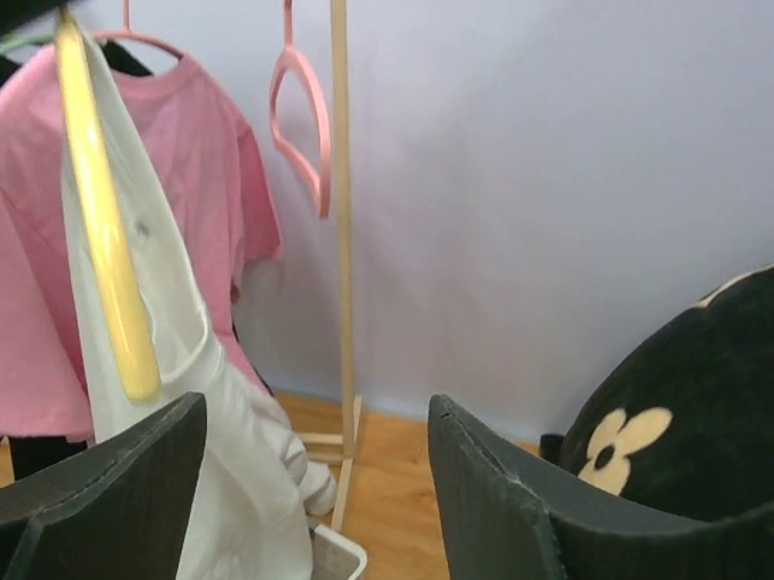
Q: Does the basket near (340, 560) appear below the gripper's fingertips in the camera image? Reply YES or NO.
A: YES
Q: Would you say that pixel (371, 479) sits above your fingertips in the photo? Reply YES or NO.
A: NO
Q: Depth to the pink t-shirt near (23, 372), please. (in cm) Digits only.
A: 38.6
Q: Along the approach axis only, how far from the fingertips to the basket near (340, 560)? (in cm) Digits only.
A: 9.3
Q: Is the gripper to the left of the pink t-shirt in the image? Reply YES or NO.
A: NO
